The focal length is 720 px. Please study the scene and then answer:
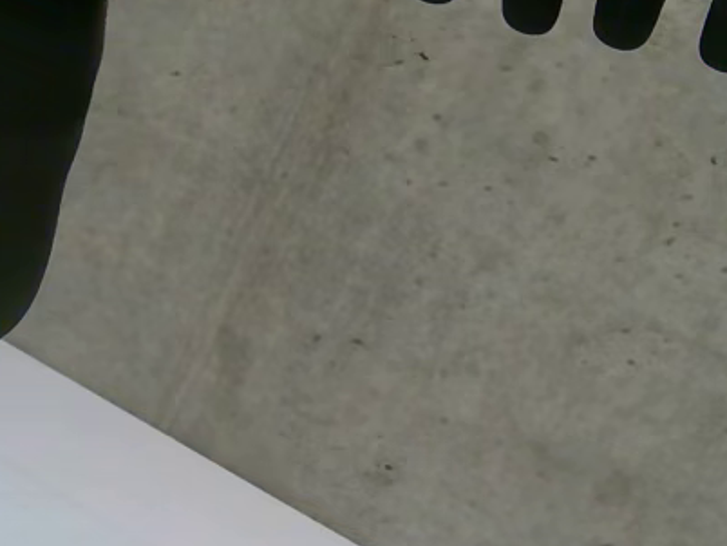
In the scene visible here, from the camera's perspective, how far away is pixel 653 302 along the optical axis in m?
0.59

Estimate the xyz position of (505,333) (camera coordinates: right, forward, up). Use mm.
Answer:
(125, 623, -53)

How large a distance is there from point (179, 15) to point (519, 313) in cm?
42.8

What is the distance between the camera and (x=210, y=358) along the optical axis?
689mm

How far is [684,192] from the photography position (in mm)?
587

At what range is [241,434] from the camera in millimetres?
682

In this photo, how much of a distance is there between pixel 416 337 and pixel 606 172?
21.9cm

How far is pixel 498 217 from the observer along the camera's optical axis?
0.62m

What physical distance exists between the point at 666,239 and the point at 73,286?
0.56 m

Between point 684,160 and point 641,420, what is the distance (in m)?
0.22

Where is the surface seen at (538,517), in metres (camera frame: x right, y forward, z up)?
(0.154, 0.616, -0.216)

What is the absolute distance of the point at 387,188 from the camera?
0.65m

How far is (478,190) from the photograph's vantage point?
24.73 inches

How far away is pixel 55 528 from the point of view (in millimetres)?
475

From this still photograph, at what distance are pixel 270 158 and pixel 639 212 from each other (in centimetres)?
33.5

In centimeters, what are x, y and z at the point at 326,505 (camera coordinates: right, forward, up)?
(-3.4, 66.2, -21.6)

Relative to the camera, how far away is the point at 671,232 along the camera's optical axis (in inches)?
23.21

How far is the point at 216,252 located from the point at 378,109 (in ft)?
0.67
